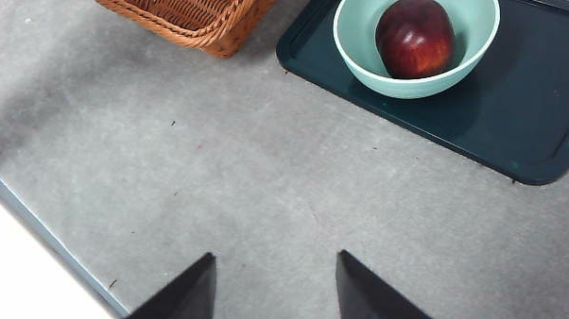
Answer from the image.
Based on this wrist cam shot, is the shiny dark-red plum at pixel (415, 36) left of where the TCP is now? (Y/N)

N

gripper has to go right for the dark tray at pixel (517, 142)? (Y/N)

Y

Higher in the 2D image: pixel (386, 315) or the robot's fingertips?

the robot's fingertips

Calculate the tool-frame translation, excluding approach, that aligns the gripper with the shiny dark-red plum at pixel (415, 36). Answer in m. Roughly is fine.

right 0.10, up 0.05

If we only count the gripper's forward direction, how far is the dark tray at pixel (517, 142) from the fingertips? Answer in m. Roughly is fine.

0.20

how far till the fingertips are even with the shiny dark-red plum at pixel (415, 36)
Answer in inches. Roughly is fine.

9

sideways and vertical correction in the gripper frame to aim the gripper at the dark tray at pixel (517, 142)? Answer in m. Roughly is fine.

right 0.18, down 0.03

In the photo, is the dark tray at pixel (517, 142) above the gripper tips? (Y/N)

Y

